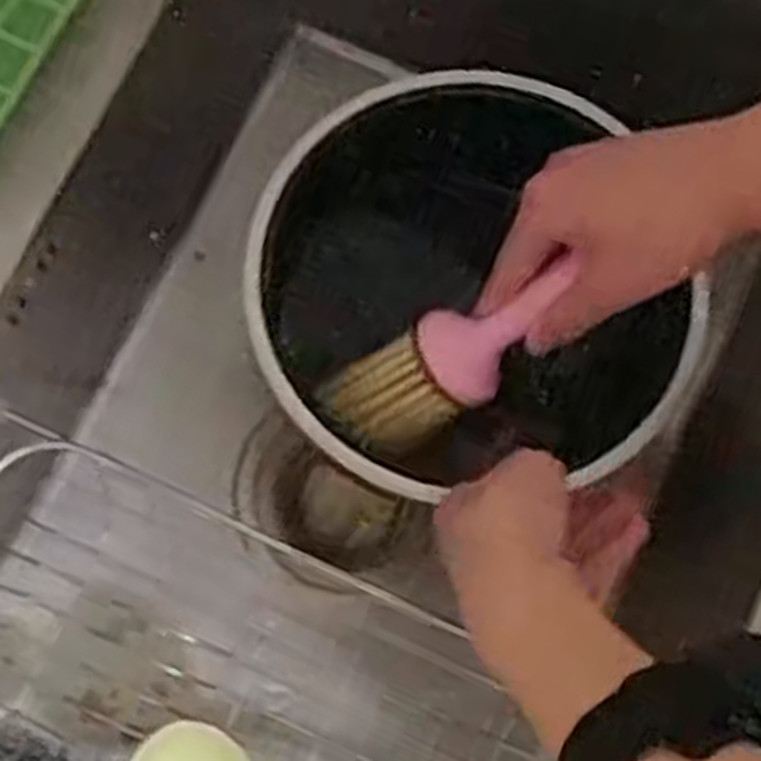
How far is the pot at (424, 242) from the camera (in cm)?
63.1
